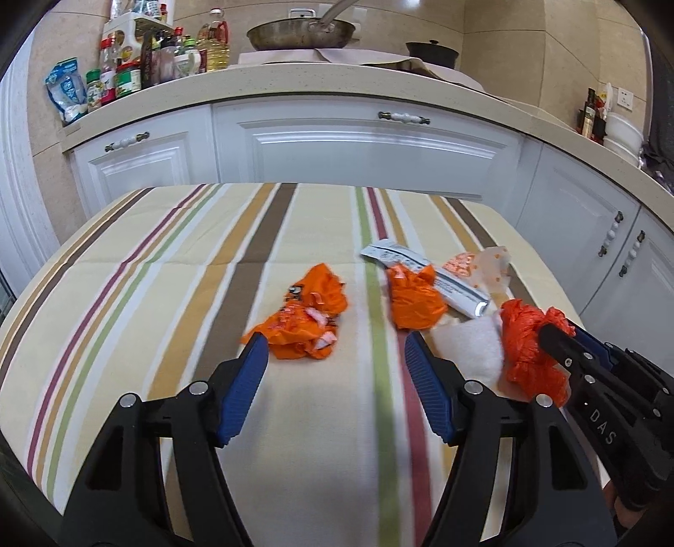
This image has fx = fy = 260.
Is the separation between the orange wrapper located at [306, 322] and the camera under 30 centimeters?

Yes

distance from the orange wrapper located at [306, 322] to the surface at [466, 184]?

Looks like 64.7 centimeters.

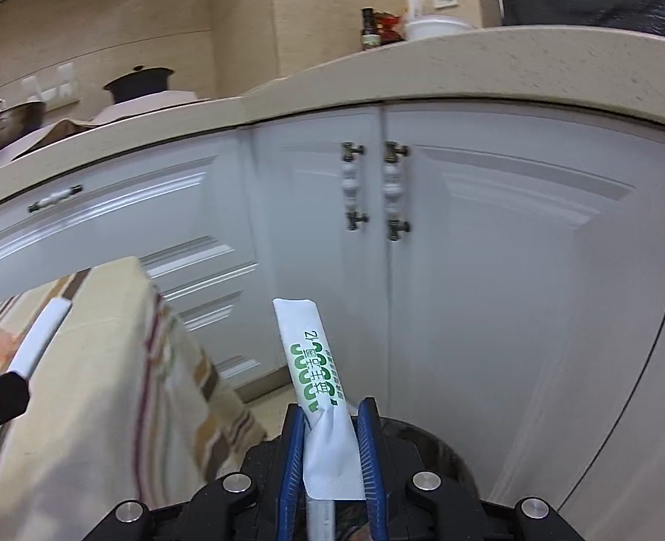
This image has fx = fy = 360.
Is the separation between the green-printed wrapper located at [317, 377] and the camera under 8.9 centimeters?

No

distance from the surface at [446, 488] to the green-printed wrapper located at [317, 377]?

Looks like 6.9 centimeters.

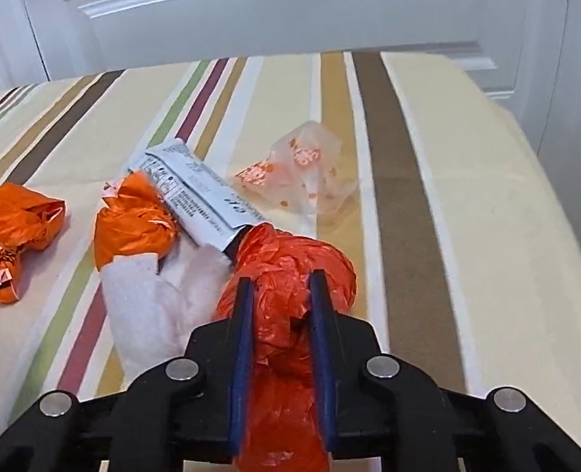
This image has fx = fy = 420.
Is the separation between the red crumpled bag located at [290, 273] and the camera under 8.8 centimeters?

No

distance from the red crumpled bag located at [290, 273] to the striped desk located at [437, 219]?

Looks like 11.6 centimeters.

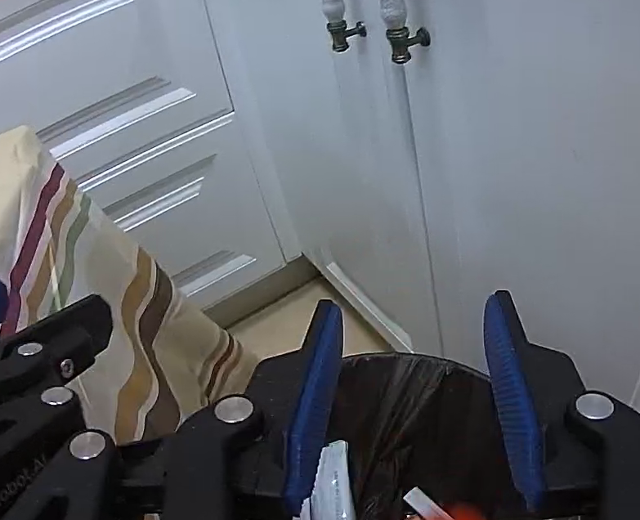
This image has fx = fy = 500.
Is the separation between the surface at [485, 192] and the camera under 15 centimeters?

No

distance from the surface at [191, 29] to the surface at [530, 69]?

Looks like 54.2 centimeters.

